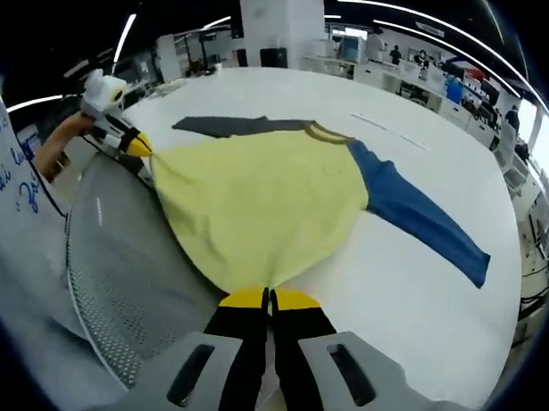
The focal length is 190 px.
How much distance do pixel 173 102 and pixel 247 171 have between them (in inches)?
33.39

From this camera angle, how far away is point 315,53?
2035mm

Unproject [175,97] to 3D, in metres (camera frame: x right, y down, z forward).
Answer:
(-0.603, -0.665, 0.903)

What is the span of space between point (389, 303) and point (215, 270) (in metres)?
0.228

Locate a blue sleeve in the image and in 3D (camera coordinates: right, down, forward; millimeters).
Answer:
(417,214), at (255, 16, 266)

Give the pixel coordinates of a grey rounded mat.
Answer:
(122, 285)

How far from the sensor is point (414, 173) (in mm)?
342

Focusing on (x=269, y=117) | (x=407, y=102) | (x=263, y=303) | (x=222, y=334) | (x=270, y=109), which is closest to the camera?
(x=222, y=334)

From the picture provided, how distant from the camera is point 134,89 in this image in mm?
3282

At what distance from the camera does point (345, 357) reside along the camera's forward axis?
47mm

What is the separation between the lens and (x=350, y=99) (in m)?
0.649

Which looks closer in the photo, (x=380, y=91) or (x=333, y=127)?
(x=333, y=127)

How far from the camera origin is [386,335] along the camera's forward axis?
158 millimetres

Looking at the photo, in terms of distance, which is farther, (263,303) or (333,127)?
(333,127)

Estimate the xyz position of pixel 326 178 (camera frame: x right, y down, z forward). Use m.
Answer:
(0.094, -0.049, 0.332)

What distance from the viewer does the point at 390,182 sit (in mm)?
318

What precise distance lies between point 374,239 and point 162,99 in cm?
138.0

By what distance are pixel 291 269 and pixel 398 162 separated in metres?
0.361

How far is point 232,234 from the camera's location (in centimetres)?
25.3
